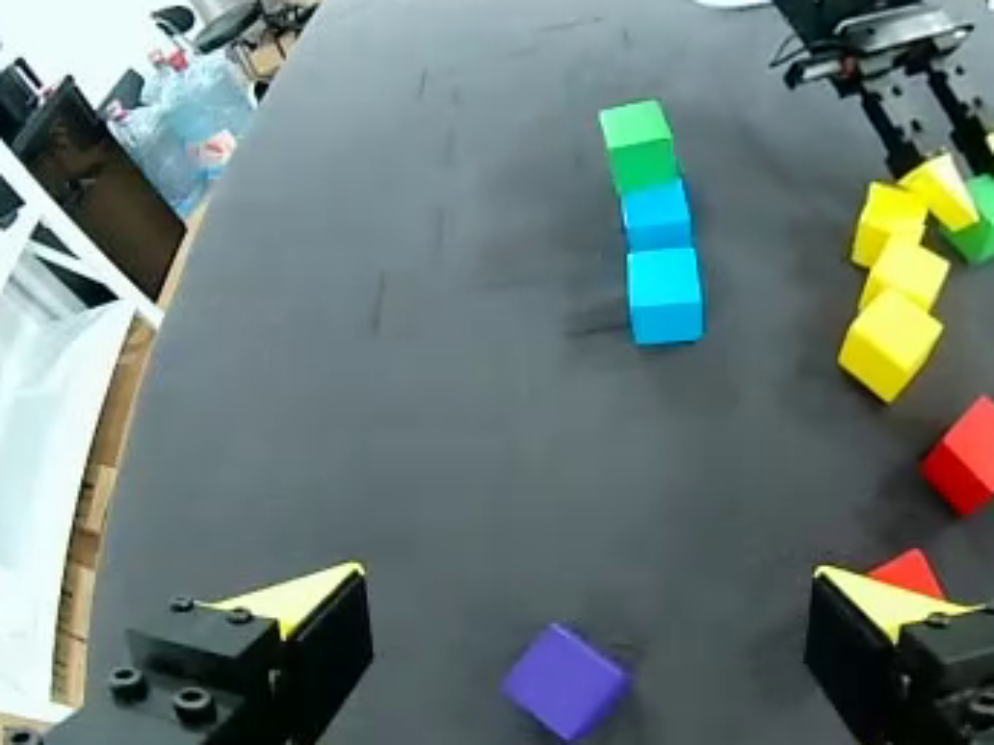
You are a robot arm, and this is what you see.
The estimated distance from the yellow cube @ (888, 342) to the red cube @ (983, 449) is 0.058 metres.
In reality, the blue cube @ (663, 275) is 0.030 metres wide.
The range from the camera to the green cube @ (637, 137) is 0.264 metres.
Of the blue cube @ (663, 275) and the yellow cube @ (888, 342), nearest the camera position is the yellow cube.
